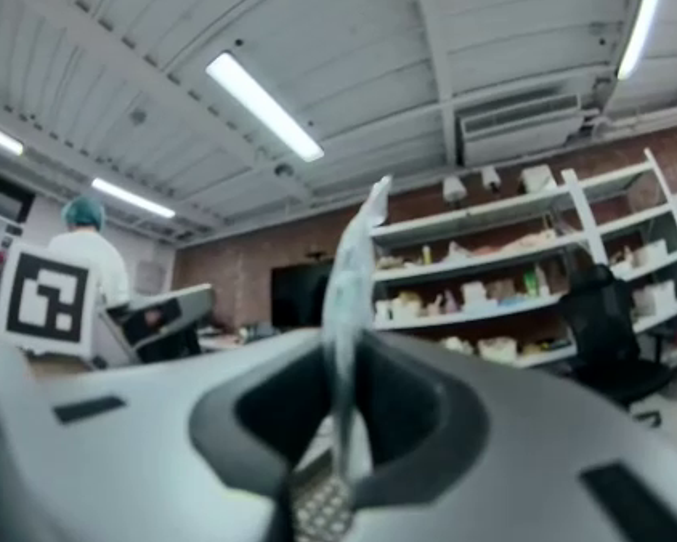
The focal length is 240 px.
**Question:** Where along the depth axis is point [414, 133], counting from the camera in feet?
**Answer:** 7.3 feet

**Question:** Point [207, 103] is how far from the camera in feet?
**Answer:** 5.4 feet

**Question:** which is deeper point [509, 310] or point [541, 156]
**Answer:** Point [541, 156]

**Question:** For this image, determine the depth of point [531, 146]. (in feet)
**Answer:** 6.3 feet

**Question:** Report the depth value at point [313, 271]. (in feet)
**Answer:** 8.7 feet

